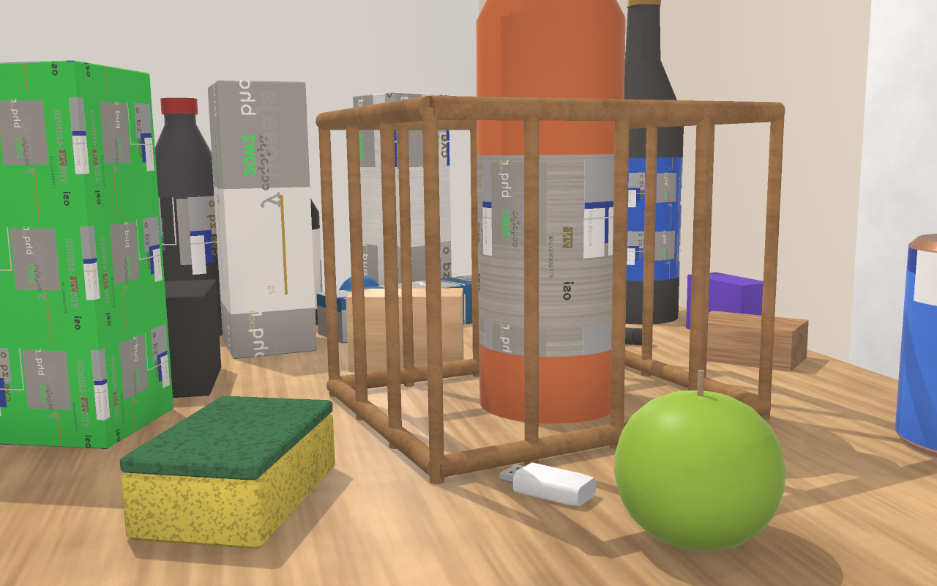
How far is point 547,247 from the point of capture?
0.480m

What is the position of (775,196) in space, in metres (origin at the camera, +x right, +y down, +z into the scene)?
(0.172, -0.054, 0.477)

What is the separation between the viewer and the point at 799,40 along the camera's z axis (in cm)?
429.7

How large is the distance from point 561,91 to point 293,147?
0.266 meters

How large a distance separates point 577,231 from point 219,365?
0.969ft

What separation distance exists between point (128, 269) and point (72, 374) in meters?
0.065

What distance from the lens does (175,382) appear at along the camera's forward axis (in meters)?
0.557

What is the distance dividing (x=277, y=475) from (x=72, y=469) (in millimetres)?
145

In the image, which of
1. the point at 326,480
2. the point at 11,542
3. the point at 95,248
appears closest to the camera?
the point at 11,542

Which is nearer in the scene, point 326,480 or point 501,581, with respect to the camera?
point 501,581

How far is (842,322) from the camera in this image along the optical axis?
427.9cm

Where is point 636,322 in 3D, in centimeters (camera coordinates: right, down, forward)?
(15.3, 2.7, 77.6)

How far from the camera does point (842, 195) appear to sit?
4209mm

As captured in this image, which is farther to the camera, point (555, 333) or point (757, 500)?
point (555, 333)

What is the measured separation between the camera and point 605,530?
35.6 cm

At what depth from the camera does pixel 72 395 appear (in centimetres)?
46.0

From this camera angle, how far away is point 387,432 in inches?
17.96
